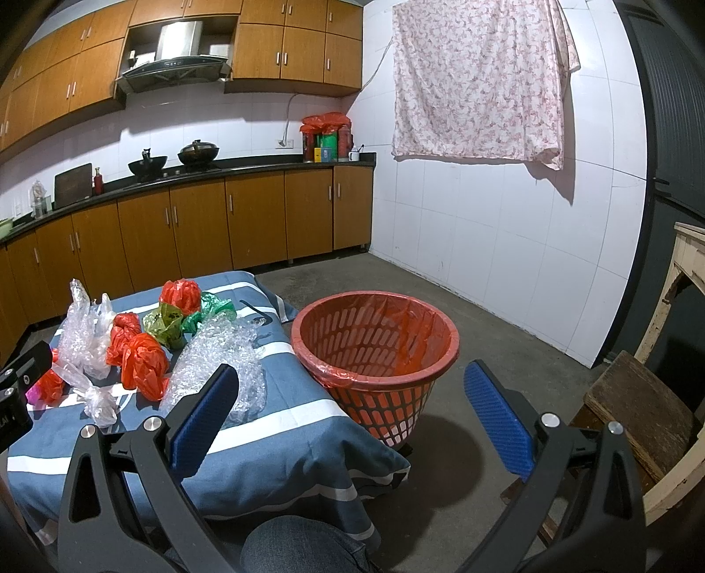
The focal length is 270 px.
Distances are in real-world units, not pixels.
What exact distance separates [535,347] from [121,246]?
2.508 m

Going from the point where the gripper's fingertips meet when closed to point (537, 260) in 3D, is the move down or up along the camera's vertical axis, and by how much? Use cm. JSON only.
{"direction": "up", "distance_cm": 16.8}

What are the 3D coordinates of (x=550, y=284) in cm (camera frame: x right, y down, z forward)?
(99.5, -1.0, 110.8)

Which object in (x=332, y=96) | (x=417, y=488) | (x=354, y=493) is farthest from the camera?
(x=332, y=96)

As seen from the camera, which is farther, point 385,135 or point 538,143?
point 385,135

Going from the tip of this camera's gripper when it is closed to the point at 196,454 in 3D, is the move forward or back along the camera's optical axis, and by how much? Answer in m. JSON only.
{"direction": "back", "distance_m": 0.064}

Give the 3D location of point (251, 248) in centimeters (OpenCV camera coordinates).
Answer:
(-71.3, -26.9, 182.1)

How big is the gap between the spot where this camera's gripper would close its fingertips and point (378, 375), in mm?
536

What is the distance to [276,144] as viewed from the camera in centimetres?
212.0

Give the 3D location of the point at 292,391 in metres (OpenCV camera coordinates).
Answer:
(-0.075, 0.130, 0.316)

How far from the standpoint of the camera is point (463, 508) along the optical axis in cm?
50.0

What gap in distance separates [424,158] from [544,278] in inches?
42.34

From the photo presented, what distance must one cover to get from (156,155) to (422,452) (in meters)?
2.531

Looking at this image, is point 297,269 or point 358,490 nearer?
point 358,490

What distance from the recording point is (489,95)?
3.497 ft

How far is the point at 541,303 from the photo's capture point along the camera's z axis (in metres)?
1.174

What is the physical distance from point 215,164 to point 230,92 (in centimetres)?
66.0

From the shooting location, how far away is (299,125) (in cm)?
214.8

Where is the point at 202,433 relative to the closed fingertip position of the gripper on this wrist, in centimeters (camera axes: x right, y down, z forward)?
(-5.2, 1.3, -5.8)

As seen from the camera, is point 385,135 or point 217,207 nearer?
point 217,207

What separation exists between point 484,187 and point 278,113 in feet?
6.056

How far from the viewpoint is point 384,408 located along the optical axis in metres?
0.378

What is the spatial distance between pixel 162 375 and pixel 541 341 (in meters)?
1.570

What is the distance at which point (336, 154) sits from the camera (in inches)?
85.38

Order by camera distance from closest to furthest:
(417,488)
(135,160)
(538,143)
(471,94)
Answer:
(417,488), (538,143), (471,94), (135,160)

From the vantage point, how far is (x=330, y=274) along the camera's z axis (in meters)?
1.965

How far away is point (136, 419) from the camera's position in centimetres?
23.1
